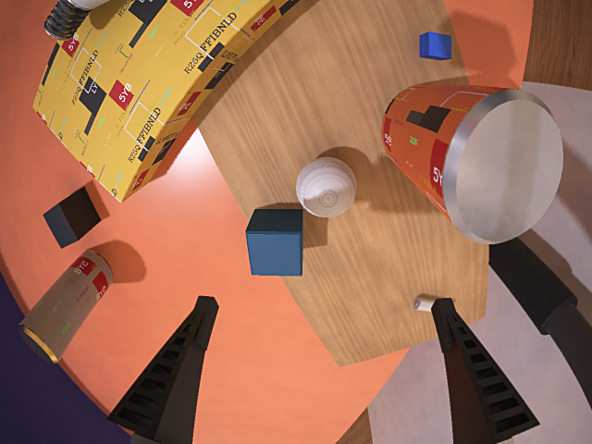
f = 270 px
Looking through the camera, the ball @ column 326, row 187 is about seventeen centimetres away.
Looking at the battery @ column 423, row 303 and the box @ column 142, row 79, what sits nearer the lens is the box.
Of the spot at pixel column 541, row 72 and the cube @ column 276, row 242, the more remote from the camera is the spot at pixel column 541, row 72.
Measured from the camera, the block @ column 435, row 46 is fourteen centimetres away.
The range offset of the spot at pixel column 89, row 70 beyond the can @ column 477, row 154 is four centimetres.
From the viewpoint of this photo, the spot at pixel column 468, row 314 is twenty-eight centimetres away.
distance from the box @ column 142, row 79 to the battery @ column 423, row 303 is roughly thirty-one centimetres
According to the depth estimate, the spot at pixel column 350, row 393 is thirty-seven centimetres from the camera.
